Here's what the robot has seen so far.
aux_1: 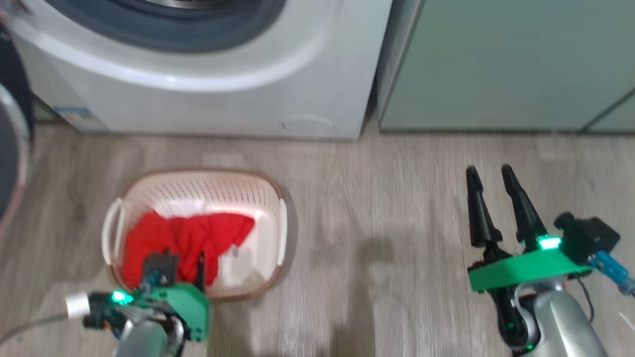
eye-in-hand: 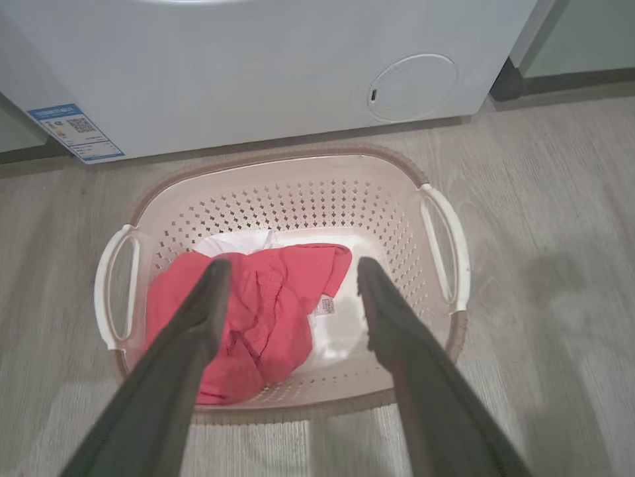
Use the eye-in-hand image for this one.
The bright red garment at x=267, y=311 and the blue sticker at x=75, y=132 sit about 35.6 centimeters from each other.
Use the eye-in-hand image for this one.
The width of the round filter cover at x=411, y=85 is 11.2 centimeters.
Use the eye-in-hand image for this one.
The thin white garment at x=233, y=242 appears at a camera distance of 40.7 centimeters.
